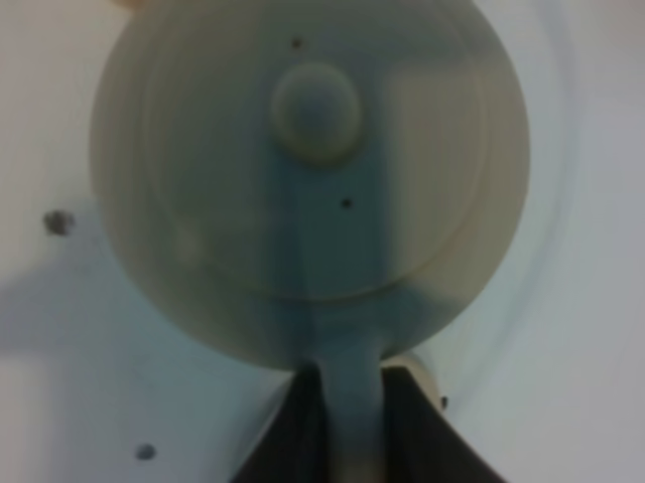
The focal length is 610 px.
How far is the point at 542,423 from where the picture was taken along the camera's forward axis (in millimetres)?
378

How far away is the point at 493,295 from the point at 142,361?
17.9cm

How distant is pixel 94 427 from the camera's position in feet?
0.664

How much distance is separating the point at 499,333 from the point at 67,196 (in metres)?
0.229

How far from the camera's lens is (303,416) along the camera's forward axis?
9.7 cm

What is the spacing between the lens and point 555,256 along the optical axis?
33.3cm

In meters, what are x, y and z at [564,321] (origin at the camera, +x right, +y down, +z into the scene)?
(0.139, 0.045, 0.358)

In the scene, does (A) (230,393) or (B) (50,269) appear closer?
(B) (50,269)

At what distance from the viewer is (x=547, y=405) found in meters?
0.375

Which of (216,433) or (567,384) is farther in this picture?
(567,384)

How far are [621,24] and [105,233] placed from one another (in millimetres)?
267

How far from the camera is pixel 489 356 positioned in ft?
1.063

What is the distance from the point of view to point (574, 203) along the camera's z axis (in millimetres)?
329

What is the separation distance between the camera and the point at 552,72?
0.942 feet

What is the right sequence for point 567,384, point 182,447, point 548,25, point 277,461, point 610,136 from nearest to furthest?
1. point 277,461
2. point 182,447
3. point 548,25
4. point 610,136
5. point 567,384

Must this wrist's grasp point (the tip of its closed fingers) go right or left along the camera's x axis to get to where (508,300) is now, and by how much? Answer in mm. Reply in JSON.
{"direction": "right", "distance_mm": 93}

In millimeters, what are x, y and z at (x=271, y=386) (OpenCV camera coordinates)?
(-21, 57, 242)

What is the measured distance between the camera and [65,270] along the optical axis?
7.20 inches

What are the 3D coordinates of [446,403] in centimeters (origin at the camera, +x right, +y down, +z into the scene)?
(6.1, 8.0, 30.9)

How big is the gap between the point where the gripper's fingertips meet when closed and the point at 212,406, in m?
0.120

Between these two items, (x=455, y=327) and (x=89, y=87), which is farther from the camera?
(x=455, y=327)

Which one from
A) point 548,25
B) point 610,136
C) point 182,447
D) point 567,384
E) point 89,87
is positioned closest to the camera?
point 89,87

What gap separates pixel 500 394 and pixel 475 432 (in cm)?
2.5

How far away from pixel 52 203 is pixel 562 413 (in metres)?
0.333

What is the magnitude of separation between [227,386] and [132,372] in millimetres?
38

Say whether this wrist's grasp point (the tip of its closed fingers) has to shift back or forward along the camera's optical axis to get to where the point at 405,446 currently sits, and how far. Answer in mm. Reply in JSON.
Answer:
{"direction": "back", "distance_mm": 32}

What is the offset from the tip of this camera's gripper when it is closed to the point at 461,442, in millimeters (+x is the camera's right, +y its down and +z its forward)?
(17, -1, -31)
